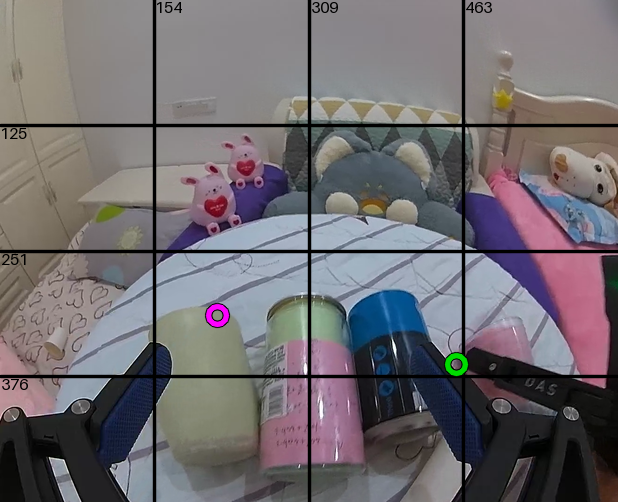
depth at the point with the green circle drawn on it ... 22.7 centimeters
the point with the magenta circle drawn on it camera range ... 20.0 centimeters
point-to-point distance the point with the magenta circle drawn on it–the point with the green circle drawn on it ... 21.3 centimeters
